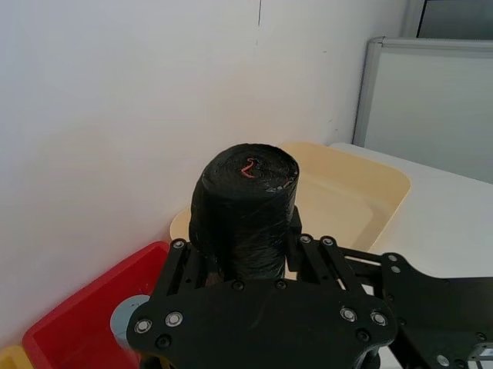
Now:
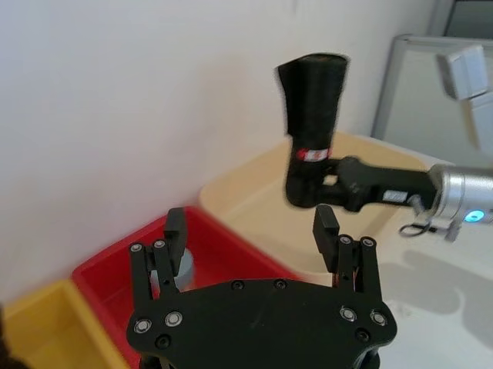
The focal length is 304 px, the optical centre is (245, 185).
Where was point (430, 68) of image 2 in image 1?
[406, 71]
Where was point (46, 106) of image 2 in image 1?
out of view
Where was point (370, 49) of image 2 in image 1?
[344, 54]
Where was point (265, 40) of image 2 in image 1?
[230, 56]
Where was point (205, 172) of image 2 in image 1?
[174, 202]
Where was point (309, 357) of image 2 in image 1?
on the gripper
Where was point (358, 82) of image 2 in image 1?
[334, 89]
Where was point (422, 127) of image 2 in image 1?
[402, 130]
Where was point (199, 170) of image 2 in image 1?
[168, 201]
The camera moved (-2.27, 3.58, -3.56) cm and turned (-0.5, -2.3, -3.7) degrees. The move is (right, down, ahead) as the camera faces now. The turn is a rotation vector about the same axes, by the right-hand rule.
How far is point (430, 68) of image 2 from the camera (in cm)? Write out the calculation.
Same point in image 1: (406, 71)
Lens distortion: small
Corrected for the turn = (406, 71) rotated by (0.5, 2.3, 3.7) degrees = (430, 77)
Disparity in y = 77 - 68 = 9 px, too small to triangulate
Estimated depth: about 81.2 cm
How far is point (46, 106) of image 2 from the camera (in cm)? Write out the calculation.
Same point in image 1: out of view, so can't triangulate
Estimated depth: about 28.6 cm
